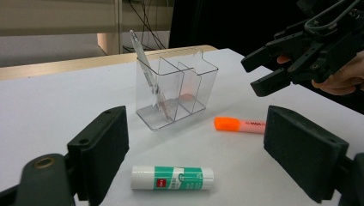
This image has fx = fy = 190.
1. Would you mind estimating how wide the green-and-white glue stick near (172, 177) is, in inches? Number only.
1.0
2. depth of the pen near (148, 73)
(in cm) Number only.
25.7
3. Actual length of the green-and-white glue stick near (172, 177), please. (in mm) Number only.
94
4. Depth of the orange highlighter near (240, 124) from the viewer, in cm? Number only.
32.5
